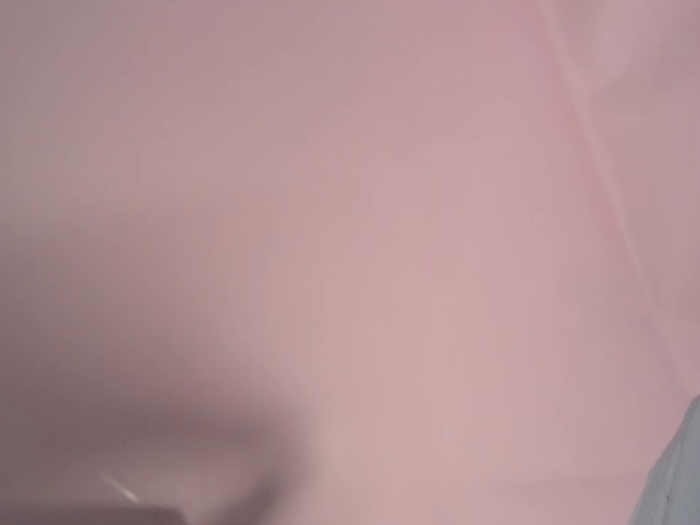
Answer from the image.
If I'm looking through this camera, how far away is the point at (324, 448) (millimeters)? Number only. 112
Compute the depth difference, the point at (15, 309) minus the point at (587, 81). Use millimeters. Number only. -123
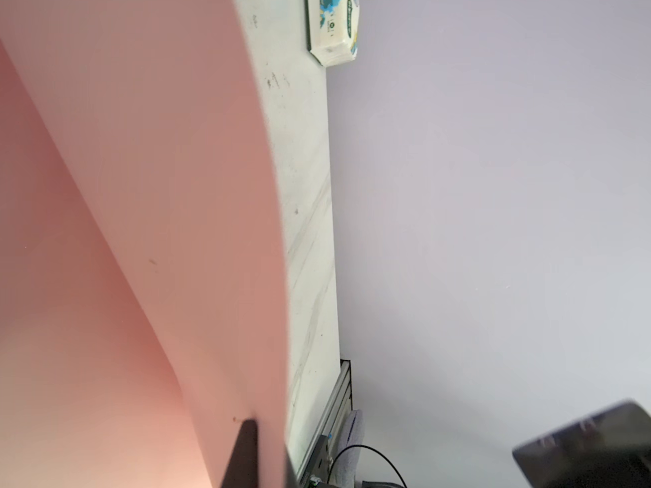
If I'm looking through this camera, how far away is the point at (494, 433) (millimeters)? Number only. 683
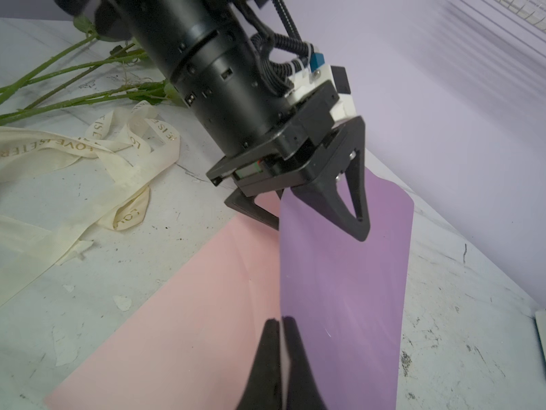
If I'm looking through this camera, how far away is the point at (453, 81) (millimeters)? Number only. 455
